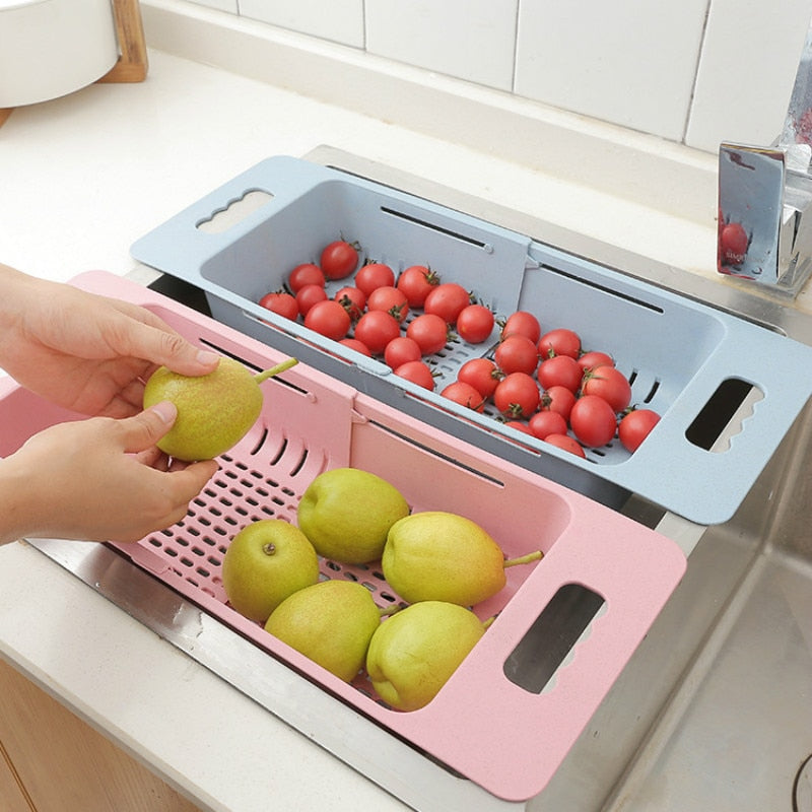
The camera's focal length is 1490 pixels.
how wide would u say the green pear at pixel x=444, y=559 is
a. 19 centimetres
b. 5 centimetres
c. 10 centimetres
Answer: b
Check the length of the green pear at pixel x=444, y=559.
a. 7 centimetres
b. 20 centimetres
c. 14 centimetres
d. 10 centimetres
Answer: d
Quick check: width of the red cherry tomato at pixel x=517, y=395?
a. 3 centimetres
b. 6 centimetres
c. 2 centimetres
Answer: a
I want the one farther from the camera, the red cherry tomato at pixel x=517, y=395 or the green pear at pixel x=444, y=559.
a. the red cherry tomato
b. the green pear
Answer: a
